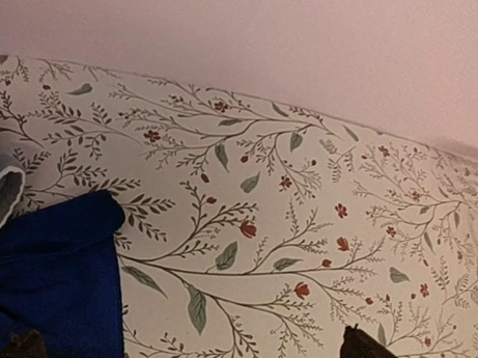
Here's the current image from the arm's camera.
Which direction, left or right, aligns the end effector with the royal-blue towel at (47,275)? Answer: left
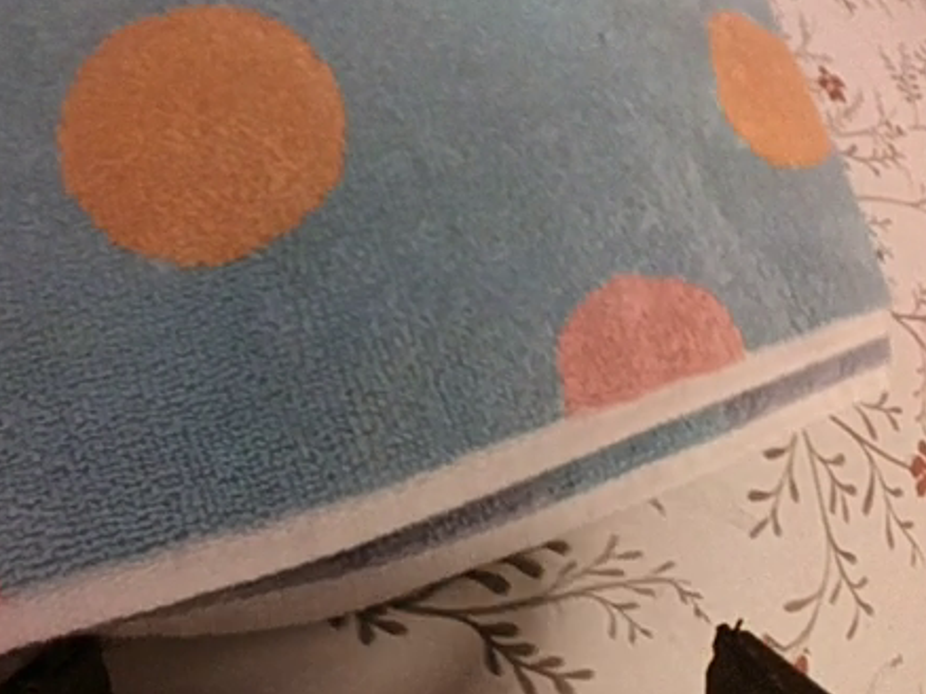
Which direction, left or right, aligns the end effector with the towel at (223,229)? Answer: left
